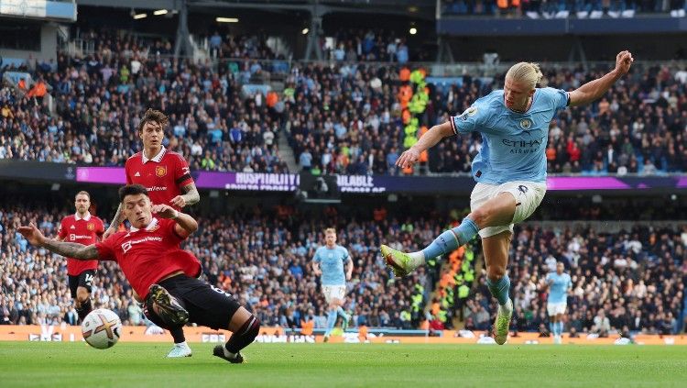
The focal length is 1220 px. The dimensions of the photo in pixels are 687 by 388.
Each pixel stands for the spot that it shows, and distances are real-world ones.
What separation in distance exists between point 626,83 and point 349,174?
12057 mm

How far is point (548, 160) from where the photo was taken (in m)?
44.9

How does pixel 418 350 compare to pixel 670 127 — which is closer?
pixel 418 350

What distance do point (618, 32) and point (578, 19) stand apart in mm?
1744

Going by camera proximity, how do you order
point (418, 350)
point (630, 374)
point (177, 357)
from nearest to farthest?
point (630, 374) < point (177, 357) < point (418, 350)

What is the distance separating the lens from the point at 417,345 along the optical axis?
2831 centimetres

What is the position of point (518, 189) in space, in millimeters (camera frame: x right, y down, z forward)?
(2023, -53, 14125)

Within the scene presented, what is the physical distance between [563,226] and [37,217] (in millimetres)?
19344

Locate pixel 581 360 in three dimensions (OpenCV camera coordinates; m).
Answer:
(3.17, 2.21, 16.33)

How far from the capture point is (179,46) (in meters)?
50.3

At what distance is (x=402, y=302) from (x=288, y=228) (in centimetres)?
691

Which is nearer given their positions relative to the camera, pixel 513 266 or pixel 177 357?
pixel 177 357

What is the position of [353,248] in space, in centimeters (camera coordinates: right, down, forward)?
(35, 194, 4403)

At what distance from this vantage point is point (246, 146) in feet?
150

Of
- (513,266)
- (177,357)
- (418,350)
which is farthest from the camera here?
(513,266)

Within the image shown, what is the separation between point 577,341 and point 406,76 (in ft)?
54.4

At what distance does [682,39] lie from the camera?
173 feet

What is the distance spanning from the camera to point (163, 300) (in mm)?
11555

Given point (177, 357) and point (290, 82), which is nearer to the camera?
point (177, 357)

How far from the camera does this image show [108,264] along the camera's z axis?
38938 mm

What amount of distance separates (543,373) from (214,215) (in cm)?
3490

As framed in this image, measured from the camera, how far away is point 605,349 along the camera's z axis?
25141 mm

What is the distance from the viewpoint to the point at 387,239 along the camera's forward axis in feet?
149
